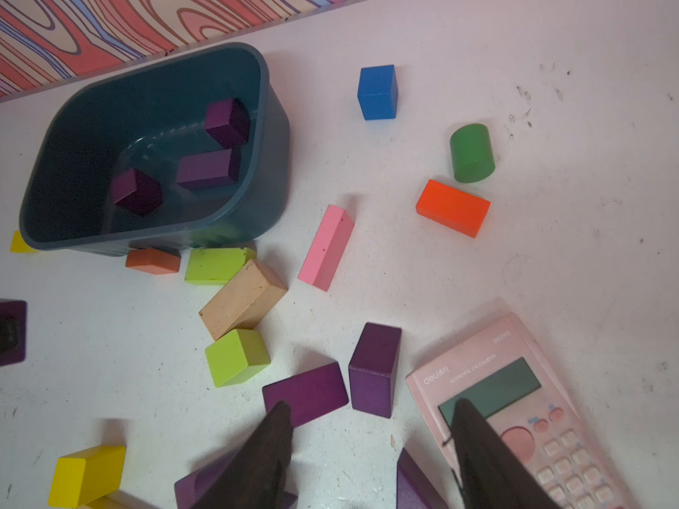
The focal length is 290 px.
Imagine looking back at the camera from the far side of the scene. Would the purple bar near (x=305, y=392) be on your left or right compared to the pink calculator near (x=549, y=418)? right
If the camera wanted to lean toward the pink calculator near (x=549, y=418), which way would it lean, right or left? right
